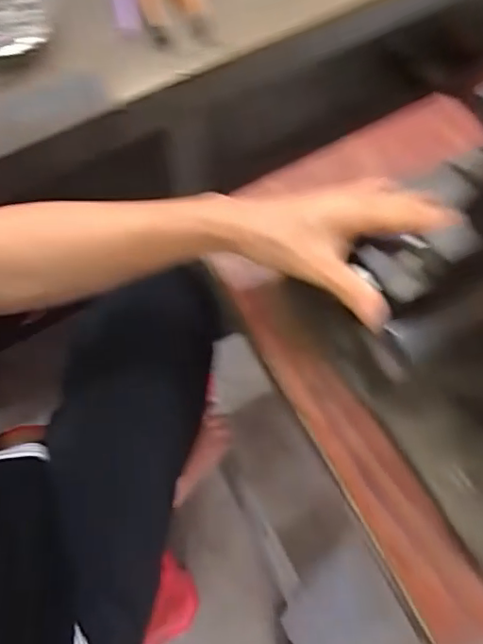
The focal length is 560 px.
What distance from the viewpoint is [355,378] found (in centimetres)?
45.1

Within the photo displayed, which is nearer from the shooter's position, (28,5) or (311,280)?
(311,280)

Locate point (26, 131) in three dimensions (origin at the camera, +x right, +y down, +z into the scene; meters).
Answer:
(-0.190, -0.168, 0.477)

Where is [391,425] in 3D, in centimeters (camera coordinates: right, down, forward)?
(11.4, 7.8, 44.7)

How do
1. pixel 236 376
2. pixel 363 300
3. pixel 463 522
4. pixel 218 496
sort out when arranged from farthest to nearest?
pixel 236 376 > pixel 218 496 > pixel 463 522 > pixel 363 300

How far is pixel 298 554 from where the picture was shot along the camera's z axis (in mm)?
1022

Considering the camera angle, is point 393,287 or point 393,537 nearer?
point 393,287

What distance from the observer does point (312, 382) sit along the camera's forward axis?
479 mm

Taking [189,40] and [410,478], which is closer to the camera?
[410,478]

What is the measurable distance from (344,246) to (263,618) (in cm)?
84.4

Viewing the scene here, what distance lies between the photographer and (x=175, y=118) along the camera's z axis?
571mm

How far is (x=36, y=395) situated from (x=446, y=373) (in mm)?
861

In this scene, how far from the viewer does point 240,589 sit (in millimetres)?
1016

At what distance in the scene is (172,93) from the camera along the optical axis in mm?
524

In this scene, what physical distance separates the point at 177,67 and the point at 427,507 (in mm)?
435

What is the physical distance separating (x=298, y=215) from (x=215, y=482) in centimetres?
76.5

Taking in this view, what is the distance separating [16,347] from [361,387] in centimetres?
78.8

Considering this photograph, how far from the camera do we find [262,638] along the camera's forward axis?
1.011 metres

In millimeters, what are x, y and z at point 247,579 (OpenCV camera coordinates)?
(9, 446, 1018)

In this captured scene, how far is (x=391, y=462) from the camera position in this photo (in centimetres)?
45.4

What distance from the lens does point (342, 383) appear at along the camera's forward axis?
0.461 meters

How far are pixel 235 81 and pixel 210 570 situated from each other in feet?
2.716

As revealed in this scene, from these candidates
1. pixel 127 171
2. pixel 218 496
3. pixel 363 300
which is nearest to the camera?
pixel 363 300
